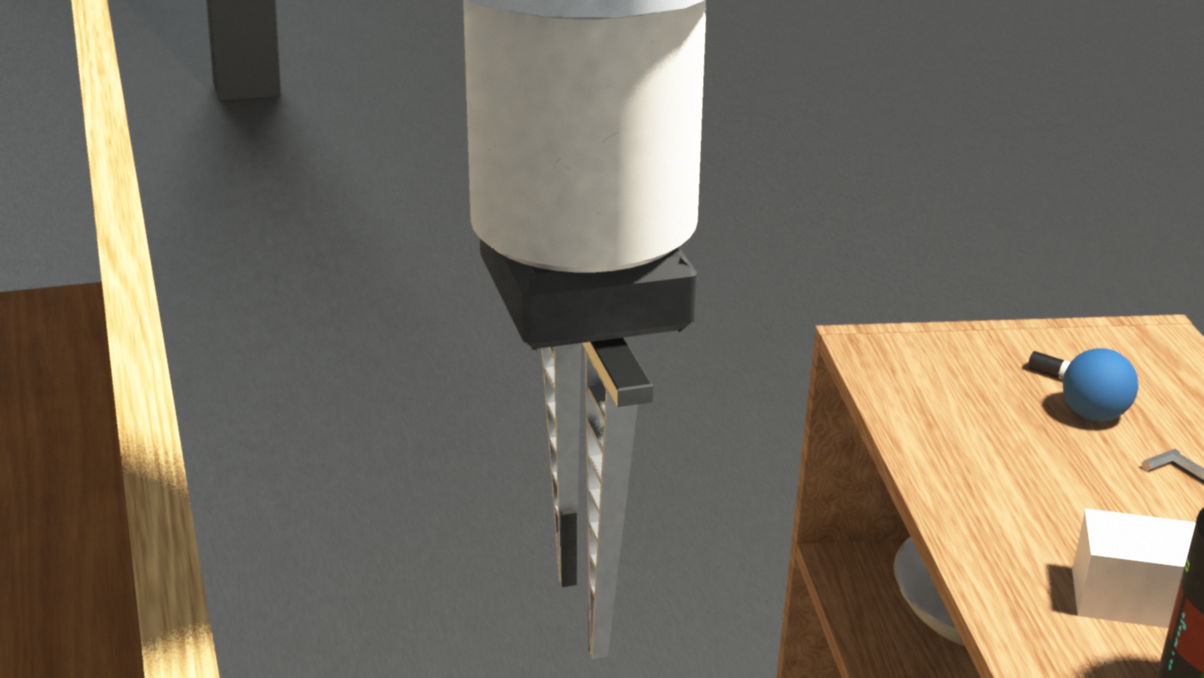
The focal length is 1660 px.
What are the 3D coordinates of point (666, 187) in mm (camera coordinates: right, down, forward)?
(18, -42, 458)

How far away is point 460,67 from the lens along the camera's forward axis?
4.172m

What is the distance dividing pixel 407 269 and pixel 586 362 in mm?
2714

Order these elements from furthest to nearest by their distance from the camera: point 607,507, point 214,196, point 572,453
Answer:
point 214,196 → point 572,453 → point 607,507

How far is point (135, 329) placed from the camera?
2.109 feet

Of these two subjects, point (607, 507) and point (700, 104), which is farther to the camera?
point (607, 507)

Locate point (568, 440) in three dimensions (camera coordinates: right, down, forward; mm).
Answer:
(-11, 33, 549)

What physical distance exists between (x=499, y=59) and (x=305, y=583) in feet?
6.422

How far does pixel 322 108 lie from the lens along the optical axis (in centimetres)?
389.0

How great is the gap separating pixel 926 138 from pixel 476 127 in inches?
138.75

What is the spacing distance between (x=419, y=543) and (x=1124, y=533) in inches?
60.47

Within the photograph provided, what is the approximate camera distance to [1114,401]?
116.7 cm

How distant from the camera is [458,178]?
11.691ft

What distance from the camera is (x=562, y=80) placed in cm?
43.4

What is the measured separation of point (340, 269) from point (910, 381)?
206.6cm

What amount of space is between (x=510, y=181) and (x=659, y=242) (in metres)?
0.045

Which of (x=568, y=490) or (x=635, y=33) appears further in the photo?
(x=568, y=490)

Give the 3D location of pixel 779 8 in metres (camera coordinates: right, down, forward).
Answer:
(0.503, -0.936, 4.697)

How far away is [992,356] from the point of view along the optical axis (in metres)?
1.276

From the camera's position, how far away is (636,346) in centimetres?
294.4

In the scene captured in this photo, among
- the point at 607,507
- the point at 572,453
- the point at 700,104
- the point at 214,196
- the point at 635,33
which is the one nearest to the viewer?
the point at 635,33

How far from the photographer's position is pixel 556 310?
1.527ft
